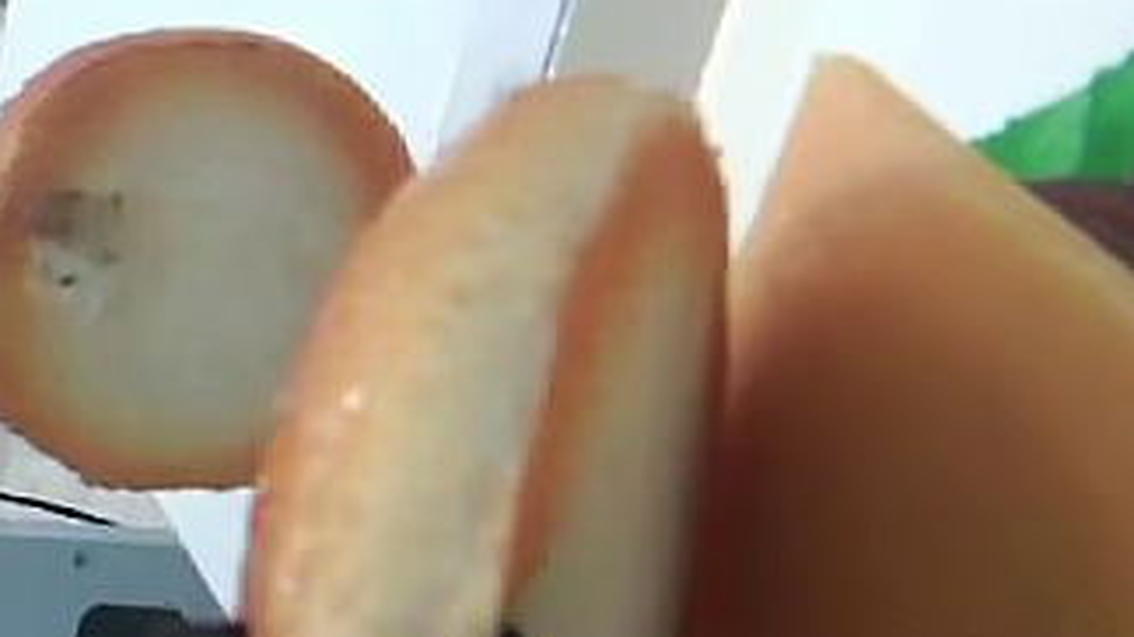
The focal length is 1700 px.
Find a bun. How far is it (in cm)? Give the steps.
Position in the image: (159, 211)
Opposite edges: (45, 450), (259, 37)
Size in the image = √((259 − 45)² + (450 − 37)²) = 465 px
True size ≈ 8.9 cm
Depth = focal length × true size / size in the image = 1700 × 8.9 / 465 = 32.5 cm
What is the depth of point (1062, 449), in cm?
12.9
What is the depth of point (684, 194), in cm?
13.9
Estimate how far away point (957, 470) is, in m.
0.14
